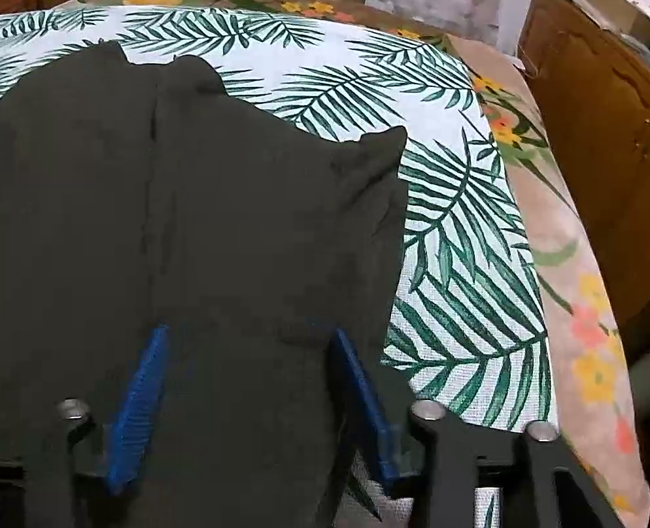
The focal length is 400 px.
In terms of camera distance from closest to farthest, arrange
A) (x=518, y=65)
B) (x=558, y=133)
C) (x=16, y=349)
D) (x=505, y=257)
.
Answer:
(x=16, y=349), (x=505, y=257), (x=558, y=133), (x=518, y=65)

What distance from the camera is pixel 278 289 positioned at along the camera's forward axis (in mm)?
147

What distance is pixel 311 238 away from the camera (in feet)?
0.536

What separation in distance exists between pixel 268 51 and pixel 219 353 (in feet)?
0.760

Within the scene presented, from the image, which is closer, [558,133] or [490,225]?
[490,225]

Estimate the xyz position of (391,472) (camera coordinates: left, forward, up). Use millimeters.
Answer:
(-14, 70, -40)

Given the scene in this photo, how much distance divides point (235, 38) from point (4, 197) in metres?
0.217

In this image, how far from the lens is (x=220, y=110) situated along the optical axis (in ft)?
0.627

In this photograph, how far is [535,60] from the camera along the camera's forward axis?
154.6 centimetres

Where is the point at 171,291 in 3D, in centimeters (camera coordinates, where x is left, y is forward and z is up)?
(5.3, 13.5, -1.0)

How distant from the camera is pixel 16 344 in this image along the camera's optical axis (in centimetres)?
10.3

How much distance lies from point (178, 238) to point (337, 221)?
0.217 feet

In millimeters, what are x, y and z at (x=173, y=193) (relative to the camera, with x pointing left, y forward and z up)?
(62, 158, 29)

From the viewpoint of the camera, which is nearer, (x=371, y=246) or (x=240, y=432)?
(x=240, y=432)

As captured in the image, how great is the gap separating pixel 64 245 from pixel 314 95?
17.4 cm

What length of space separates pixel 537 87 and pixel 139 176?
191.3cm

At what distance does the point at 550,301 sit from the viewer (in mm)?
531

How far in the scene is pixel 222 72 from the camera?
23.9 cm

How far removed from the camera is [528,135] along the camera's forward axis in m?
0.833

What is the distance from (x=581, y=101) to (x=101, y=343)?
167.7 cm

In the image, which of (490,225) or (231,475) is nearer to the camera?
(231,475)

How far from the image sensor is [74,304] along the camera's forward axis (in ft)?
0.387

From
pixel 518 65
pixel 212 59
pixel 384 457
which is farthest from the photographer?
pixel 518 65
